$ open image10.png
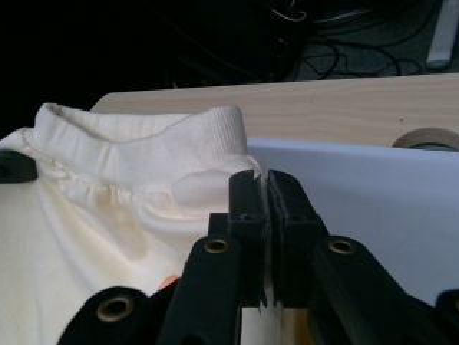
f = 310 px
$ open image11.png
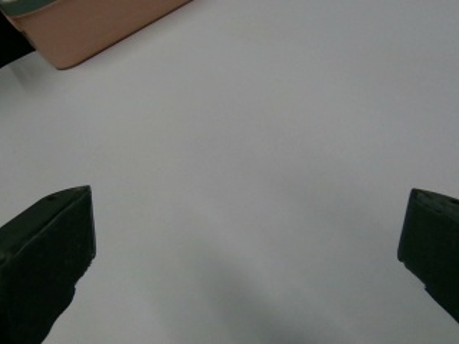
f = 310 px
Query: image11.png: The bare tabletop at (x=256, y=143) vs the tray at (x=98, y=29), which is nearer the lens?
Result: Closer: the bare tabletop
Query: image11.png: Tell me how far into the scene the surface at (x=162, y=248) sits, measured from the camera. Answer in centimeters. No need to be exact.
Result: Approximately 18 centimeters.
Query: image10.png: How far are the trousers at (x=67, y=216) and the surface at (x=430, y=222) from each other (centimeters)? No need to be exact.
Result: The distance is about 24 centimeters.
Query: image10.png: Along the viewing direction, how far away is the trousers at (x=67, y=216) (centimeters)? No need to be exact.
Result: Maybe 23 centimeters.
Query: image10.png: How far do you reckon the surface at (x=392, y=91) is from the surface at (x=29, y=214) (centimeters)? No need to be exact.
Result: It comes to 32 centimeters.
